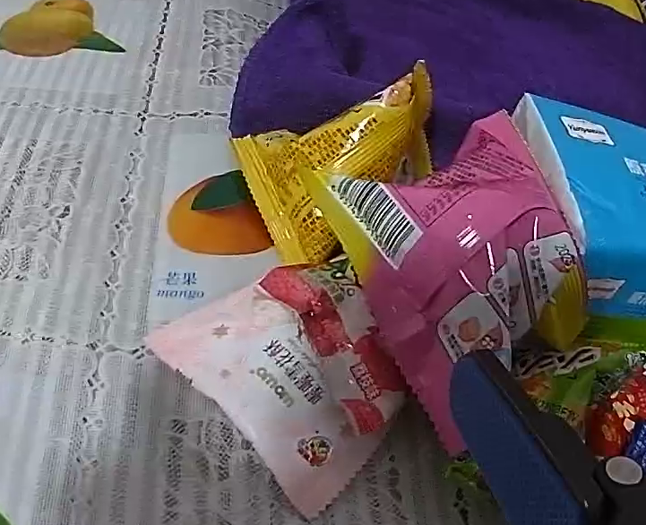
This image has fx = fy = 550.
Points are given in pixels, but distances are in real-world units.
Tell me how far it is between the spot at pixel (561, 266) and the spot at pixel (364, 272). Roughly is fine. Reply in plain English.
Estimated: 6 cm.
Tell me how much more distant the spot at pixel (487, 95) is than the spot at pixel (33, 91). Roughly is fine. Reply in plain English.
The spot at pixel (487, 95) is farther by 9 cm.
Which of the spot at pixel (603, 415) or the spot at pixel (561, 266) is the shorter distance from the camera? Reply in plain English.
The closer one is the spot at pixel (561, 266).
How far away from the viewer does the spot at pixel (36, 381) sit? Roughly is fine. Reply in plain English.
Around 16 cm.
